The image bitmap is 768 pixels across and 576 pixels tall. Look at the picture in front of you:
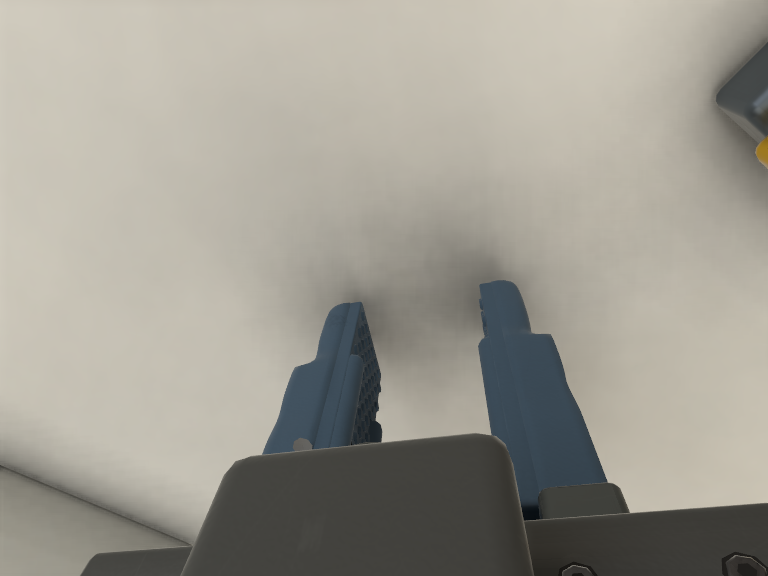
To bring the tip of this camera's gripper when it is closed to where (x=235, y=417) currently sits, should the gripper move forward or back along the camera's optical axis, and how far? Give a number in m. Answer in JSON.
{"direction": "forward", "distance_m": 0.039}

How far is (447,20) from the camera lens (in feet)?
0.40

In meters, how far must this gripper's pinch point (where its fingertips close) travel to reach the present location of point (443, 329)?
0.01

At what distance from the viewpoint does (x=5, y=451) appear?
215mm

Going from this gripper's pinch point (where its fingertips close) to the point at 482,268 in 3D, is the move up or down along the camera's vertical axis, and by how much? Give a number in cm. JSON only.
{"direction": "up", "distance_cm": 1.9}

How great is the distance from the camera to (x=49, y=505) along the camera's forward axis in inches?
8.58

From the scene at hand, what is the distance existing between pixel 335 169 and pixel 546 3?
0.213 ft

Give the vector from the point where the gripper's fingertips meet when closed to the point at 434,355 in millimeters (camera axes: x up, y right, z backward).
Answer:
(-10, 4, -19)

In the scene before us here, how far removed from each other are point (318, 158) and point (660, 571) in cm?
11.8

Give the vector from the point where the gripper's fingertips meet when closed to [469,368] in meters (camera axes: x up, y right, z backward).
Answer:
(-0.014, 0.016, -0.021)

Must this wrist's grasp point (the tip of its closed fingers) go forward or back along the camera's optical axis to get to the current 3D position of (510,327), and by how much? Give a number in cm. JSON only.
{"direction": "back", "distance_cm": 3.3}

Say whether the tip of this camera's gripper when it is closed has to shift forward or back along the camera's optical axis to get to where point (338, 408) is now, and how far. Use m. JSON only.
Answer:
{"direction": "back", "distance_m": 0.045}

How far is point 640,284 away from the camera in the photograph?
157mm

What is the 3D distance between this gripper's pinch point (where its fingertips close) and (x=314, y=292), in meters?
0.04

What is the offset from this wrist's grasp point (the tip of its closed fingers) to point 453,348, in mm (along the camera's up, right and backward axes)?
(-7, 10, -17)

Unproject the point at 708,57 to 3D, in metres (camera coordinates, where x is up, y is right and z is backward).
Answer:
(0.055, 0.077, -0.124)

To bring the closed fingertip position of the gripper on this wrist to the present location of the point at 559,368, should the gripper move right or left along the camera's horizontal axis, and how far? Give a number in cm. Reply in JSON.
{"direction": "right", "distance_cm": 2.3}

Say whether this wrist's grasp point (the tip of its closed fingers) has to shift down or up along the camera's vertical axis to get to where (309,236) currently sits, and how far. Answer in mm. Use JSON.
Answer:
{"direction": "up", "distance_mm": 28}

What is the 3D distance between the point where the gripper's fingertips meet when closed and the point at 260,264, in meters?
0.06

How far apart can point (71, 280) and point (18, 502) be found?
11.1 centimetres
